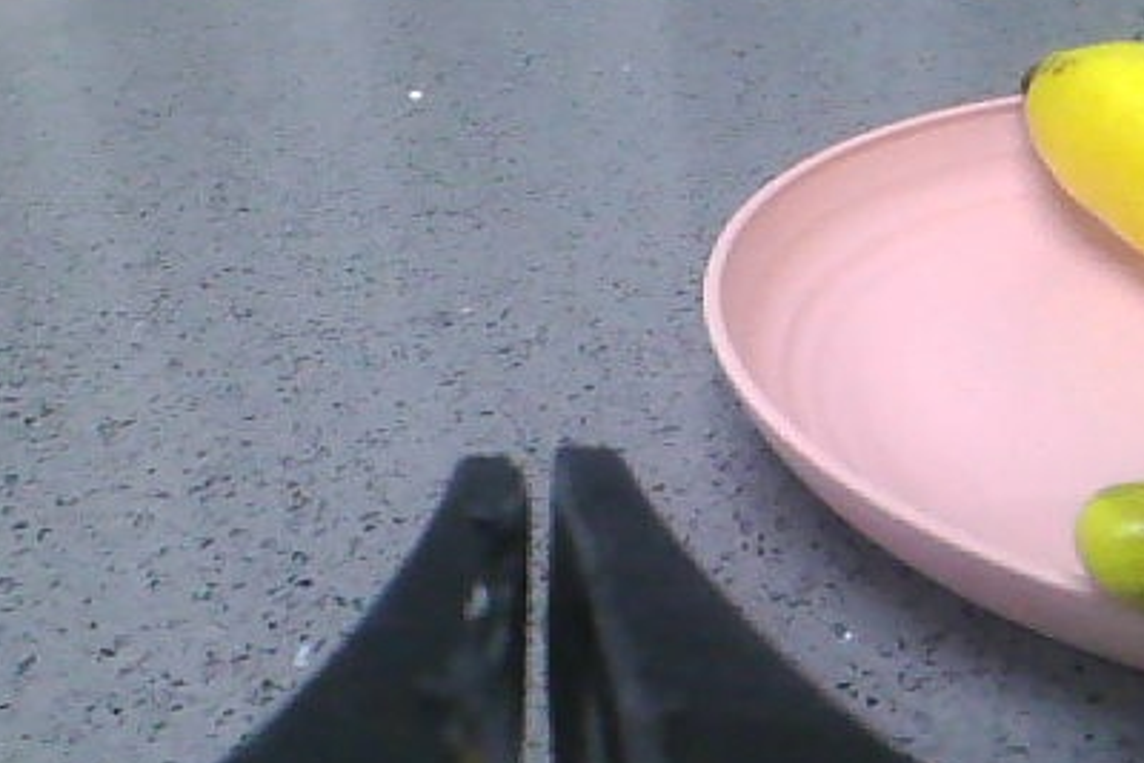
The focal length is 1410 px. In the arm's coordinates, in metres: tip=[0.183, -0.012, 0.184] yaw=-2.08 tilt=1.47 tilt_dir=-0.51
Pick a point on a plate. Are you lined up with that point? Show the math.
Plate: at (913, 367)
Where the gripper would land, going straight down: below the image
Offset right in the image ≈ 0.078 m
Offset up in the image ≈ 0.155 m
Image right, in the arm's axes = (cos(yaw), sin(yaw)) = (cos(-2.08), sin(-2.08)) = (-0.487, -0.873)
Image up, in the arm's axes = (-sin(yaw), cos(yaw)) = (0.873, -0.487)
Move = offset right * image right + offset up * image up = 0.078 * (-0.487, -0.873) + 0.155 * (0.873, -0.487) = (0.097, -0.144) m
Goal = tip + move = (0.183, -0.012) + (0.097, -0.144) = (0.280, -0.156) m
Distance to move = sqrt(0.097^2 + (-0.144)^2) = 0.174 m
Lined up (within 0.02 m)? 0.174 >= 0.02, so no
